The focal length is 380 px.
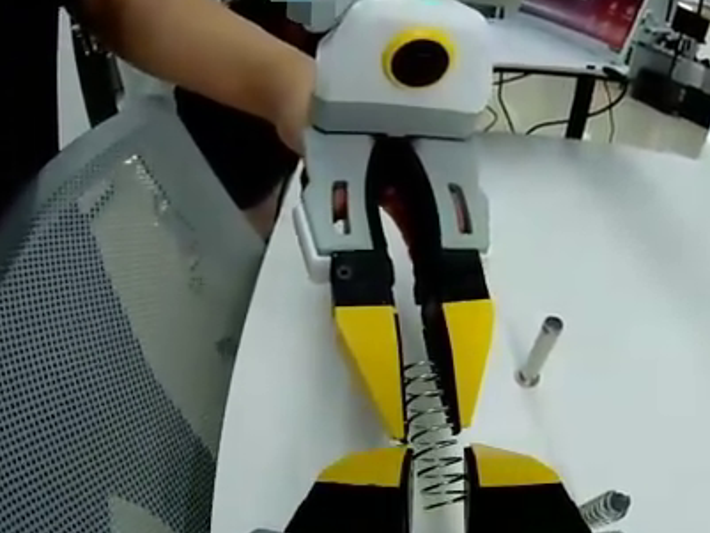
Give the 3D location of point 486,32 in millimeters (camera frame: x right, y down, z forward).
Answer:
(45, -90, 117)

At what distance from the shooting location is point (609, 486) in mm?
153

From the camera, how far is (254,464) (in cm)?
19.5

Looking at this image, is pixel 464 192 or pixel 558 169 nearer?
pixel 464 192

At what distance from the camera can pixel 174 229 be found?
0.843 ft

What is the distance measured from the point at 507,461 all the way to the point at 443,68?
0.14 metres

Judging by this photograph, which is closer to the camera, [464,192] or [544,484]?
[544,484]

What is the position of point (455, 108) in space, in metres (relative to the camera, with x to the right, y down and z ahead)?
(0.040, -0.067, 0.145)

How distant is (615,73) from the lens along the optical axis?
0.32 m

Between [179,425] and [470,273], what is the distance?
20.2 centimetres

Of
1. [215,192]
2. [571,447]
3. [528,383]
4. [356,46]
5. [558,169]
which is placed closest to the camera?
[356,46]

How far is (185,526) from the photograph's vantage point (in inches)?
6.86

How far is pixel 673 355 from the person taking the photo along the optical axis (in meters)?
0.21

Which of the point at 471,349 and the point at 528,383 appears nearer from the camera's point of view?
the point at 471,349

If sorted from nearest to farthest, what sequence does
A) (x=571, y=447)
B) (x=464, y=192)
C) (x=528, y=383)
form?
(x=464, y=192), (x=571, y=447), (x=528, y=383)

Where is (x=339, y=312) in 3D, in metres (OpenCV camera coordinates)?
(-0.006, 0.016, 0.133)

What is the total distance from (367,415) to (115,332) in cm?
16.4

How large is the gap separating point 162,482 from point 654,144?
3893mm

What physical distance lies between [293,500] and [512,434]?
0.439 ft

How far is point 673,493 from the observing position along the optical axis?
135mm

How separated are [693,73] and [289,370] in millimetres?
5575

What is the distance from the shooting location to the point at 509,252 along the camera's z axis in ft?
1.03

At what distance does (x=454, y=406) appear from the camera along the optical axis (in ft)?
0.41
